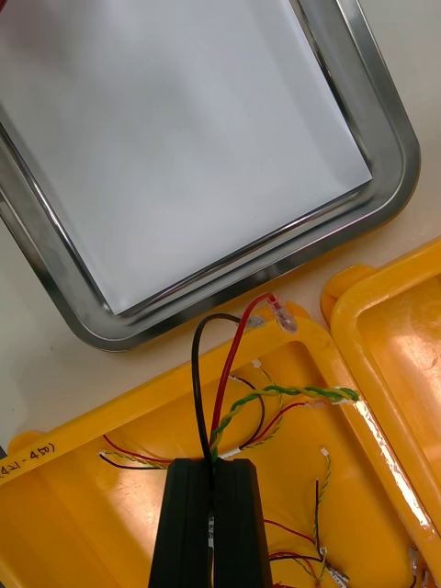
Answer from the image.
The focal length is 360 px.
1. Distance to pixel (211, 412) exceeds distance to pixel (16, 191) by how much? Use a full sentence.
The offset in depth of pixel (211, 412) relative to pixel (16, 191) is 0.040 meters.
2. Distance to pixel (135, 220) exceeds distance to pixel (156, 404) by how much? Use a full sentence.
The offset in depth of pixel (135, 220) relative to pixel (156, 404) is 0.039 meters.
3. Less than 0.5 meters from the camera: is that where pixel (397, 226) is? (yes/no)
Yes
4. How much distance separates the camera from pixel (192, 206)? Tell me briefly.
The distance between the lens and pixel (192, 206) is 0.260 meters.
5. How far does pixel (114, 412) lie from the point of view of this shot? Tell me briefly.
Pixel (114, 412) has a depth from the camera of 0.232 meters.
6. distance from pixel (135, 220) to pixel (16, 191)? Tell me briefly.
The Euclidean distance from pixel (135, 220) to pixel (16, 191) measures 0.085 meters.
